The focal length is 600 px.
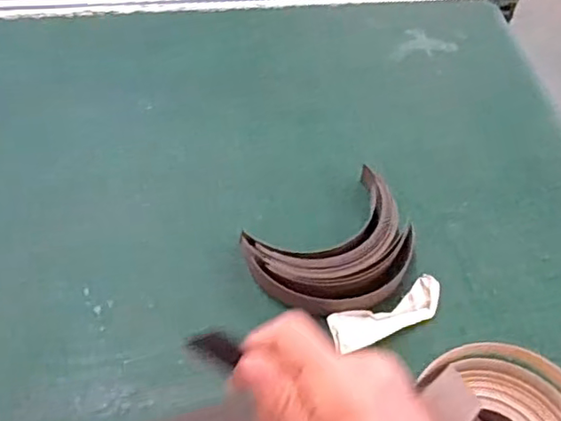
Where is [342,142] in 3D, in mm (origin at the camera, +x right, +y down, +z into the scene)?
(68, -76, 669)

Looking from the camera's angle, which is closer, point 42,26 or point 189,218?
point 189,218

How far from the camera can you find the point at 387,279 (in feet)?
1.792

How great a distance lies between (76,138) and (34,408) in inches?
12.38

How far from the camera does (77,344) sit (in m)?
0.512

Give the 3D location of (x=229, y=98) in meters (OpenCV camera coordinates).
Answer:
(-0.060, -0.132, 0.704)

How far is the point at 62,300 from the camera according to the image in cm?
53.8

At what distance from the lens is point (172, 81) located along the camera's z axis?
28.52 inches

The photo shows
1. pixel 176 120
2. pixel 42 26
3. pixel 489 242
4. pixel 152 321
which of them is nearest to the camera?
pixel 152 321

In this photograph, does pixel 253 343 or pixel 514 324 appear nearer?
pixel 253 343

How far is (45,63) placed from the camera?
0.742m

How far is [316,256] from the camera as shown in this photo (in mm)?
556

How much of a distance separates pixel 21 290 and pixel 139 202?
0.145 m

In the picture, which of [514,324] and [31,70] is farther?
[31,70]

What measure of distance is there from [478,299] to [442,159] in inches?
6.68

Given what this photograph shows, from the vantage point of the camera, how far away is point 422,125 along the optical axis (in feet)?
2.241

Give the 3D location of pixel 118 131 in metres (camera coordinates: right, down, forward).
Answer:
(-0.185, -0.091, 0.677)

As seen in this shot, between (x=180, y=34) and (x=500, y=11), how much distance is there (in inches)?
17.51

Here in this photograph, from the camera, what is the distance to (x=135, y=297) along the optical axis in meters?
0.549

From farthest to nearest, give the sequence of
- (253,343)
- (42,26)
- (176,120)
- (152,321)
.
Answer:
(42,26) → (176,120) → (152,321) → (253,343)

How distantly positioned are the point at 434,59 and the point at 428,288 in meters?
0.354

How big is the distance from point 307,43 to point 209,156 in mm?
233

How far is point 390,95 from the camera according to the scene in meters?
0.720
